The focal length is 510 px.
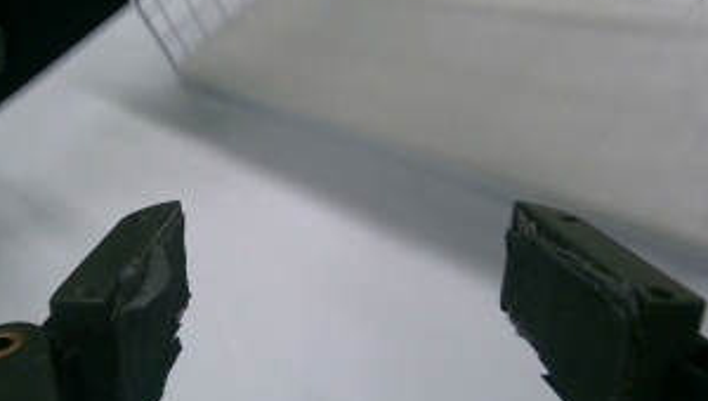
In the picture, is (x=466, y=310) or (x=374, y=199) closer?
(x=466, y=310)

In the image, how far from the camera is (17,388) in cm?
5.6

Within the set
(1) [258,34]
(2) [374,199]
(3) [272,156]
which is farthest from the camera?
(1) [258,34]

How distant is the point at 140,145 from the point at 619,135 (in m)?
0.319

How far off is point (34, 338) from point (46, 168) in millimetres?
398

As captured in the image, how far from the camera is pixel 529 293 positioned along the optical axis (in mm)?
95

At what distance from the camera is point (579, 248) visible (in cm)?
8.4

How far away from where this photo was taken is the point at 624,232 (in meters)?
0.228

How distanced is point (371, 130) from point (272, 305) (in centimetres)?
12.0

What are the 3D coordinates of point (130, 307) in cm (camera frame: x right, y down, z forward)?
(-3.2, 1.5, 7.0)

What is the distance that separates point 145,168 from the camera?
0.365 metres

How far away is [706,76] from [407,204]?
15.6 cm

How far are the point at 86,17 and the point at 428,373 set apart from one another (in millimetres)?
936

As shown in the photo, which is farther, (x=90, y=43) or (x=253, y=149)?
(x=90, y=43)

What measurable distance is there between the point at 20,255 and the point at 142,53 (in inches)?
8.94

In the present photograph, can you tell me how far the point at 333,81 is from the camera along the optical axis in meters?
0.351

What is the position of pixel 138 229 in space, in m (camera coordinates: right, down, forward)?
(-0.039, 0.005, 0.088)

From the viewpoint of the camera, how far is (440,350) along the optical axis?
224 millimetres

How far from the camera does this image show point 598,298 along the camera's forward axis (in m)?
0.077

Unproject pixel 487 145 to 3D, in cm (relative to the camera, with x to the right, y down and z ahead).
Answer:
(6.9, -2.9, 27.8)

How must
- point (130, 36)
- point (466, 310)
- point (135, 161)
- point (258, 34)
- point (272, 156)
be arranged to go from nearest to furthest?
point (466, 310)
point (272, 156)
point (135, 161)
point (258, 34)
point (130, 36)

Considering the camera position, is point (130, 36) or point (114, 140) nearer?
point (114, 140)

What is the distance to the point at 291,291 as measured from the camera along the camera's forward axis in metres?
0.264
